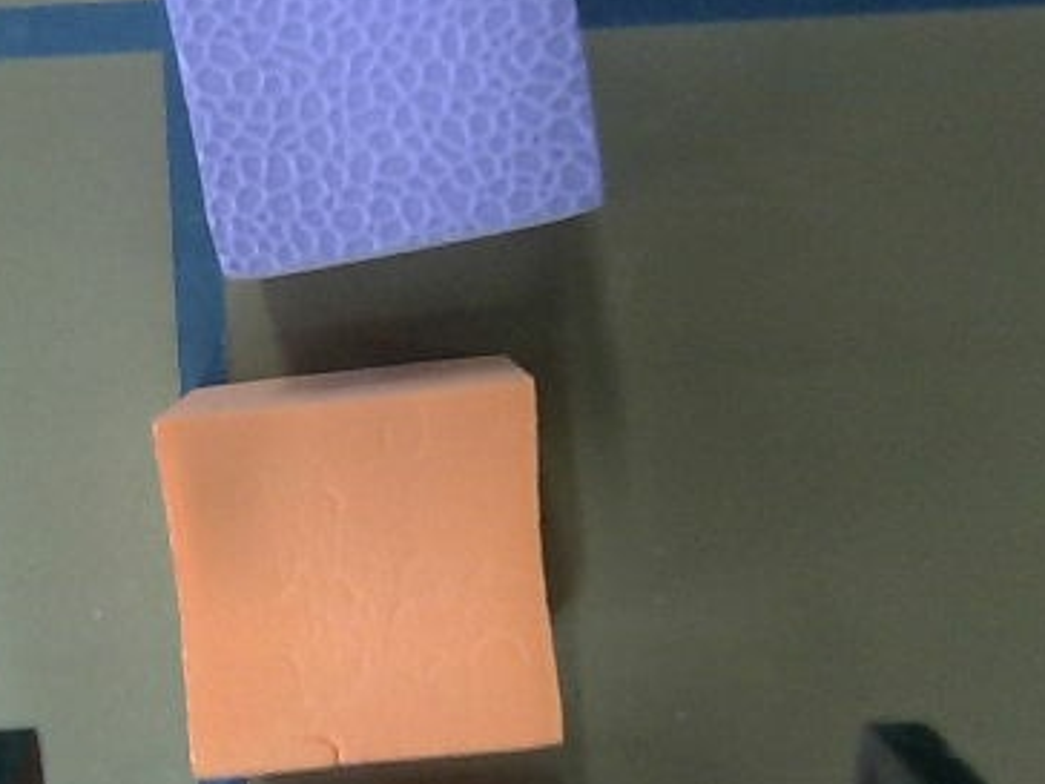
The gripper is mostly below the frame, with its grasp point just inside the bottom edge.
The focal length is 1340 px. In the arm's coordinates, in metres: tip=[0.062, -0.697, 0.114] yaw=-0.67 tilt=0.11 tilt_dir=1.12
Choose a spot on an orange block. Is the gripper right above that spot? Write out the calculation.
Orange block: pixel (348, 509)
Going straight down, the gripper lands at: (439, 638)
Error right in the picture ≈ -0.014 m
Error up in the picture ≈ 0.021 m
Picture right, in the arm's axes = (cos(yaw), sin(yaw)) = (cos(-0.67), sin(-0.67)) = (0.784, -0.621)
Picture up, in the arm's axes = (-sin(yaw), cos(yaw)) = (0.621, 0.784)
Move = error right * picture right + error up * picture up = -0.014 * (0.784, -0.621) + 0.021 * (0.621, 0.784) = (0.002, 0.025) m
Goal = tip + move = (0.062, -0.697) + (0.002, 0.025) = (0.064, -0.672) m
Distance to move = sqrt(0.002^2 + 0.025^2) = 0.025 m
Lined up (within 0.02 m)? 0.025 >= 0.02, so no
